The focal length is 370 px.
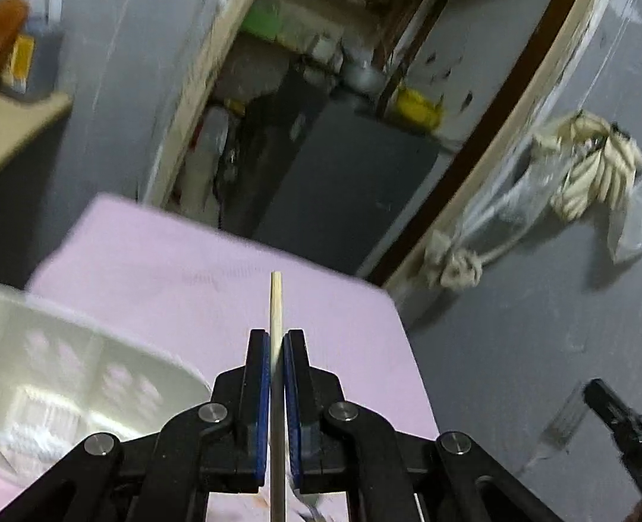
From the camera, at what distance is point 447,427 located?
2.923 ft

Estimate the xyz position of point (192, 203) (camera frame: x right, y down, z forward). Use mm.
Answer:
(-631, -287, 1722)

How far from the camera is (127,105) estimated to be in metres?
0.580

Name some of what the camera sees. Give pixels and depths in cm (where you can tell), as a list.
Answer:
- pink table [174, 261]: 38.9 cm
- white utensil holder [37, 368]: 17.8 cm
- fork [560, 427]: 61.1 cm
- wooden chopstick [276, 308]

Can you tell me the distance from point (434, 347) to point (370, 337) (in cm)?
62.7

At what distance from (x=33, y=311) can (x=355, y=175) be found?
1142mm

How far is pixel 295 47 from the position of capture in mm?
1649

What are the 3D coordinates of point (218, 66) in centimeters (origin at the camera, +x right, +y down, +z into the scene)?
(-19.0, -37.7, 61.6)

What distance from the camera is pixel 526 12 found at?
37.34 inches

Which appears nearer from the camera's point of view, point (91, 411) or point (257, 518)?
point (91, 411)

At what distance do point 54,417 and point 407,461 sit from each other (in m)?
0.249

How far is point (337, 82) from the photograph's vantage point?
4.460 ft

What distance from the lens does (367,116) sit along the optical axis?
110.2 centimetres

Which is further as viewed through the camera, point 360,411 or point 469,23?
point 469,23

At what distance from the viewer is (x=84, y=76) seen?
514mm

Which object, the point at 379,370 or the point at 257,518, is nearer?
the point at 257,518

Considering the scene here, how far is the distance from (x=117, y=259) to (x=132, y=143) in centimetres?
40.6

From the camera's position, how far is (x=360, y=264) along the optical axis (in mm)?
1527
